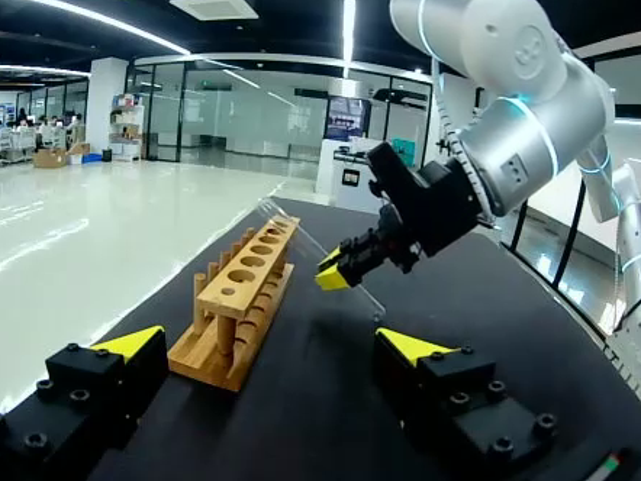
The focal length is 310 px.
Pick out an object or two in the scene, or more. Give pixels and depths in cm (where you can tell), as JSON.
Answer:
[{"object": "rack", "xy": [240, 304], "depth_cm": 20.8}, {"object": "tube", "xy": [298, 231]}]

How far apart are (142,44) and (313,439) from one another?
21.797 ft

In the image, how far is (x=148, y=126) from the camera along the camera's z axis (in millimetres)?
5446

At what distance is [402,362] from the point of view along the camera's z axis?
88 mm

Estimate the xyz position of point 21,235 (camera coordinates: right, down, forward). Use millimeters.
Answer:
(-2830, 12, 1859)

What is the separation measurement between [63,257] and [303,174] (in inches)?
167.89

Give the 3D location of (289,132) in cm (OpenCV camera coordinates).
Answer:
(-57.2, -207.1, 558.6)

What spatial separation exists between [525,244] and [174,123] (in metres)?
6.687

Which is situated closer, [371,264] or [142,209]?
[371,264]

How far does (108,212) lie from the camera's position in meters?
2.908

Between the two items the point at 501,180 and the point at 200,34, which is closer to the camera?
the point at 501,180

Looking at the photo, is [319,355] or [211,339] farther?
[319,355]

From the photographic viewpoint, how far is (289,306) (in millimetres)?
372

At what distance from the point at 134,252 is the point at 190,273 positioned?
2.231 metres

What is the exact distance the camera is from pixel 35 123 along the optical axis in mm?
4192

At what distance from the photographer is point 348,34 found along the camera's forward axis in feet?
11.335

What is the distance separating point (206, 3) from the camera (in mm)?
2886

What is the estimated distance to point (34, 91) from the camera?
4137mm
